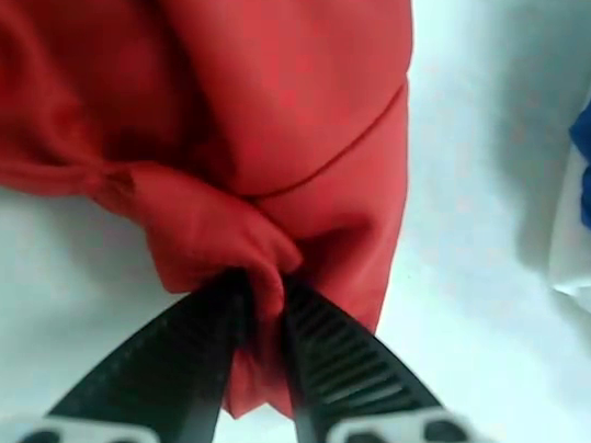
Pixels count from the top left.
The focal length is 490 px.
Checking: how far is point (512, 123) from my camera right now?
Close to 0.156 metres.
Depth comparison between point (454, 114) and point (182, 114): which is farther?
The farther one is point (454, 114).
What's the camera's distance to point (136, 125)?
Around 0.119 metres.
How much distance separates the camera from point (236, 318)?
Close to 0.116 metres.
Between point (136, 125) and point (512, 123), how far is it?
roughly 0.113 metres
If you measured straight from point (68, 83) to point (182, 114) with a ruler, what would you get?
~0.027 metres
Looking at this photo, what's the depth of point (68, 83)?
I'd estimate 0.114 metres.
